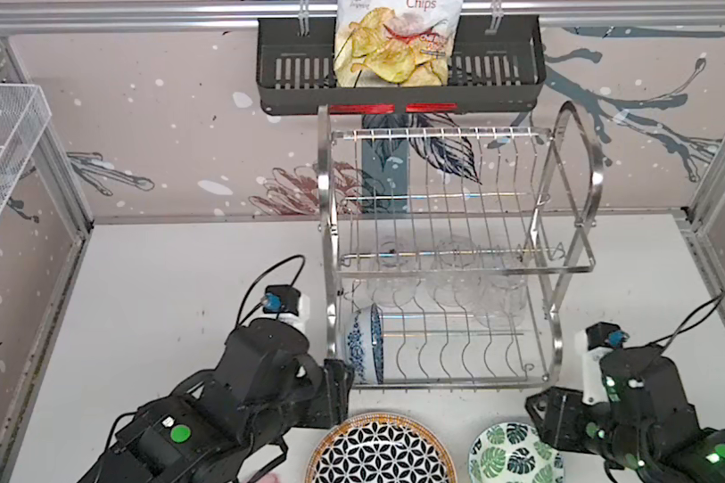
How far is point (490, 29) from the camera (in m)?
0.95
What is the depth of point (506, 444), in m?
0.88
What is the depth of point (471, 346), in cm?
99.0
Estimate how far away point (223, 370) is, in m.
0.55
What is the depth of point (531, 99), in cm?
93.2
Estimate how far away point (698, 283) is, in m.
1.14
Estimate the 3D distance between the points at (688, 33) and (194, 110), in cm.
79.8
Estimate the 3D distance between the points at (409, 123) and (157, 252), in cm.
52.6
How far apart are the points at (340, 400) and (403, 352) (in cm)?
32.7
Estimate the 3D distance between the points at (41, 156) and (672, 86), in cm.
108.3
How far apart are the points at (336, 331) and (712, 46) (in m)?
0.74
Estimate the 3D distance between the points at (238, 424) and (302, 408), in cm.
11.7
